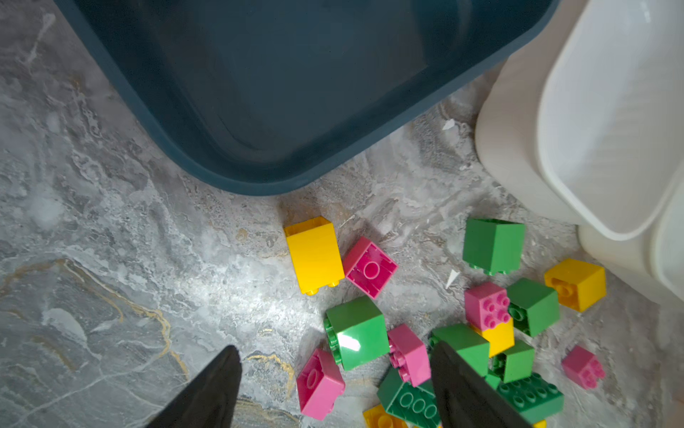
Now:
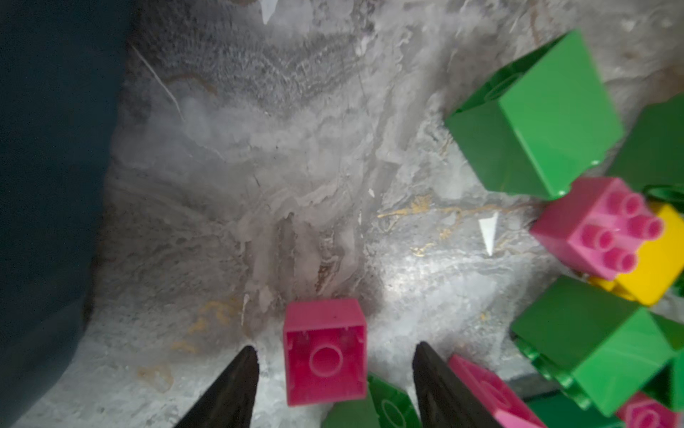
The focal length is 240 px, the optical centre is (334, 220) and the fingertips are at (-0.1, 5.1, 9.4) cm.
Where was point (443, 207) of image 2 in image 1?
[445, 251]
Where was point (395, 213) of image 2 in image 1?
[429, 237]
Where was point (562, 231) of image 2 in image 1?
[479, 295]
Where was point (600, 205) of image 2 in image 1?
[496, 295]
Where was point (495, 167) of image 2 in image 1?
[475, 250]
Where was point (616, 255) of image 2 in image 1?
[490, 319]
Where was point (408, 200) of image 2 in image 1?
[436, 236]
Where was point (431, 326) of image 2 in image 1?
[405, 301]
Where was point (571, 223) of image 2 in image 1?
[483, 295]
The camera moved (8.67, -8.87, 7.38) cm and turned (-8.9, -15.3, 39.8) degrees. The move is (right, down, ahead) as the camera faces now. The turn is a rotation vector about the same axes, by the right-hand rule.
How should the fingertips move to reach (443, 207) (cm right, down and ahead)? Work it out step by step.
Match in image 1: (445, 251)
Lens distortion: small
With the camera's turn undone = (445, 251) rotated by (8.9, 15.3, -39.8) degrees = (513, 100)
Shift in y = 100 − 207 = -107 px
Pixels from centre = 100 − 220 = -120 px
Depth = (focal length × move down − pixels from centre × move ahead) / shift = (240 × (-8.87) − (-120) × 7.38) / (-107) = (-2128.8 − (-885.6)) / (-107) = -1243.2 / (-107) = 11.6 cm
Right of the camera = (x − centre x) × depth / focal length = (443 − 334) × 11.6 / 240 = 5.3 cm
Down from the camera = (y − centre y) × depth / focal length = (207 − 220) × 11.6 / 240 = -0.6 cm
Offset = (right, down, depth) − fingertips = (5.3, -0.6, 11.6) − (-0.1, 5.1, 9.4) = (5.4, -5.7, 2.2) cm
Would closing now pinch that exact spot? no
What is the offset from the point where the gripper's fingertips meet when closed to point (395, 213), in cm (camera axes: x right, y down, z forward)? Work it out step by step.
Match in image 1: (429, 237)
Lens distortion: small
With the camera's turn undone = (429, 237) rotated by (8.9, 15.3, -39.8) degrees = (484, 101)
Shift in y = 101 − 213 = -112 px
Pixels from centre = 101 − 220 = -119 px
Depth = (focal length × move down − pixels from centre × move ahead) / shift = (240 × (-8.87) − (-119) × 7.38) / (-112) = (-2128.8 − (-878.22)) / (-112) = -1250.58 / (-112) = 11.2 cm
Right of the camera = (x − centre x) × depth / focal length = (395 − 334) × 11.2 / 240 = 2.8 cm
Down from the camera = (y − centre y) × depth / focal length = (213 − 220) × 11.2 / 240 = -0.3 cm
Offset = (right, down, depth) − fingertips = (2.8, -0.3, 11.2) − (-0.1, 5.1, 9.4) = (2.9, -5.4, 1.8) cm
Would closing now pinch that exact spot? no
